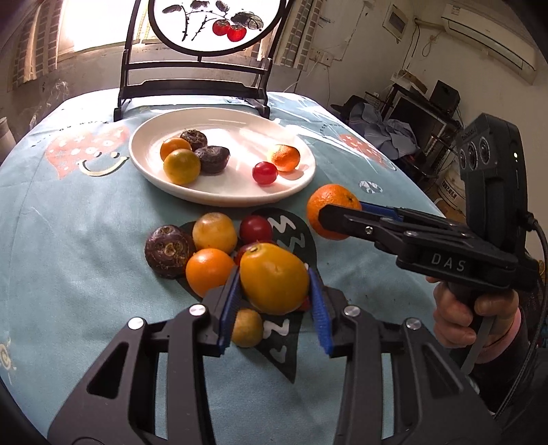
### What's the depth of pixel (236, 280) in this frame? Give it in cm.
Somewhere near 10.3 cm.

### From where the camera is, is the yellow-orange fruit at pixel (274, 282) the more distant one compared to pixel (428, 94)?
no

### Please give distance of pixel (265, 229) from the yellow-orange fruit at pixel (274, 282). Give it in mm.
Around 89 mm.

